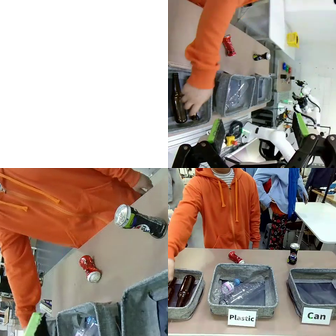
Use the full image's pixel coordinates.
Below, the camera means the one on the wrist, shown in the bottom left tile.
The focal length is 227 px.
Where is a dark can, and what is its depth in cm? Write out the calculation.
Pixel: (140, 222)
Opposite edges: (115, 213), (167, 231)
Apparent span = √((167 - 115)² + (231 - 213)²) = 55 px
Actual span ≈ 14.3 cm
Distance = focal length × actual span / apparent span = 227 × 14.3 / 55 = 59.0 cm
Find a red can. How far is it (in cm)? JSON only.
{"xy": [89, 268], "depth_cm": 84.2}
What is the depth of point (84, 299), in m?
0.90
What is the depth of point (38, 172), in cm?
77.7
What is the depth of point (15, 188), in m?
0.82
